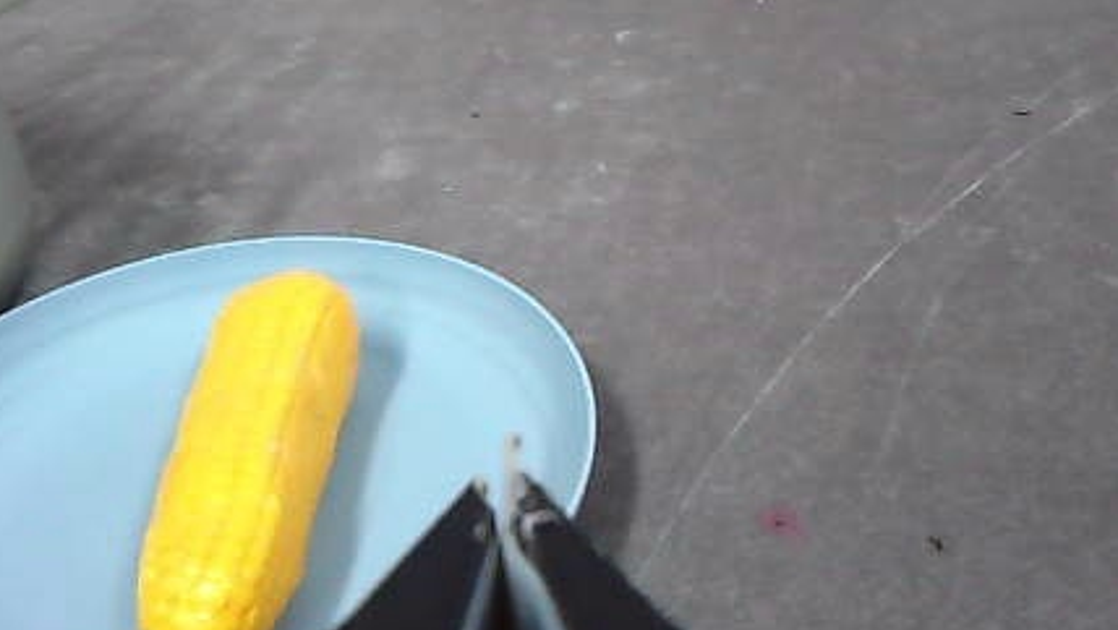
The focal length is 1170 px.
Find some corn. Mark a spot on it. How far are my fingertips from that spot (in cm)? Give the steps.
Where the fingertips would meet: at (503, 508), depth ≈ 13.4 cm
Corn: at (241, 482), depth ≈ 26.9 cm
Forward = object depth - fingertip depth = 26.9 - 13.4 = 13.5 cm
Right of the fingertips ≈ -6.0 cm
Down from the fingertips ≈ 2.0 cm
Straight-line distance = sqrt(forward^2 + right^2 + down^2) = sqrt(13.5^2 + (-6.0)^2 + 2.0^2) = 14.9 cm
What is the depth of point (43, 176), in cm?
50.4
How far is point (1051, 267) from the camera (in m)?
0.382
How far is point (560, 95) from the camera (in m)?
0.534
